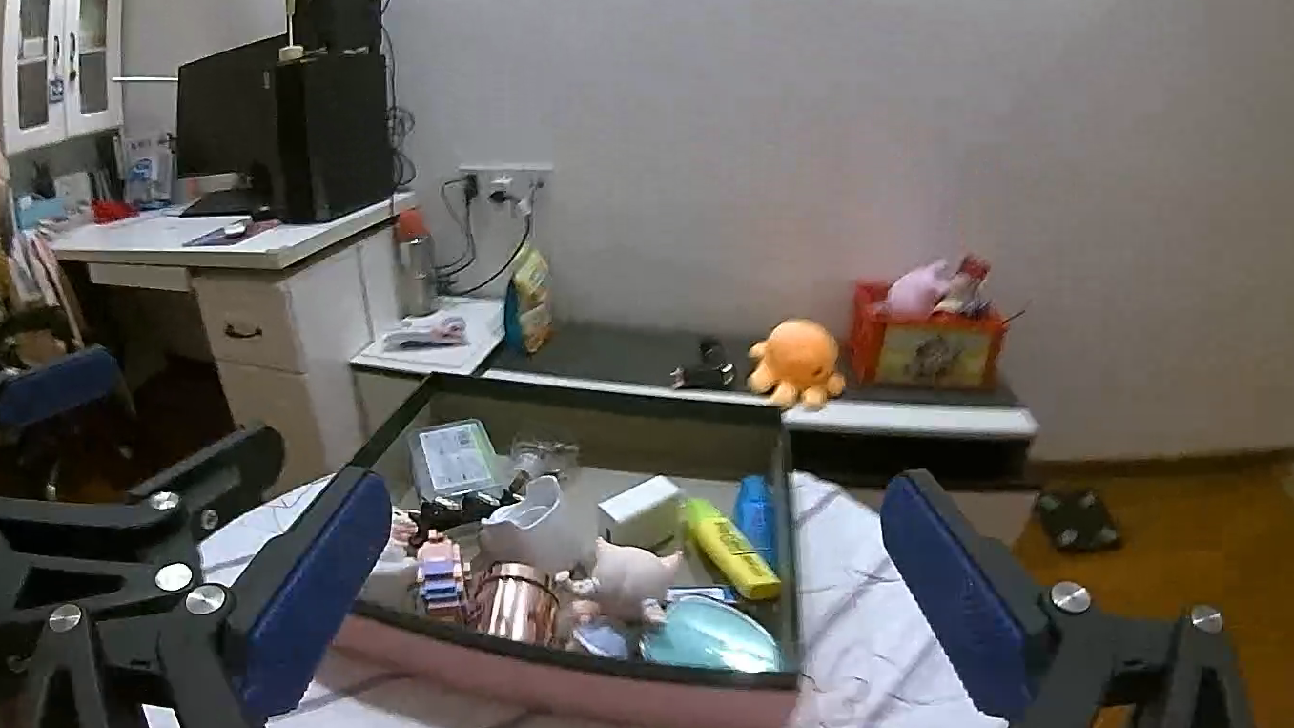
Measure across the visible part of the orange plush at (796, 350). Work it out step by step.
True size ~ 16.4 cm
Edges: (795, 403), (797, 320)
Size in the image = sqrt((797 - 795)**2 + (403 - 320)**2) = 83 px
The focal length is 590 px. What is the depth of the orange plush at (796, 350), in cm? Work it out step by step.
Depth = focal length * true size / size in the image = 590 * 16.4 / 83 = 116.6 cm
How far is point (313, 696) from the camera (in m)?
0.229
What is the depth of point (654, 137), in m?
1.302
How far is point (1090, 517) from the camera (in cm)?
119.4
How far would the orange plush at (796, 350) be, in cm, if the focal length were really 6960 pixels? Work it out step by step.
Depth = focal length * true size / size in the image = 6960 * 16.4 / 83 = 1375.2 cm
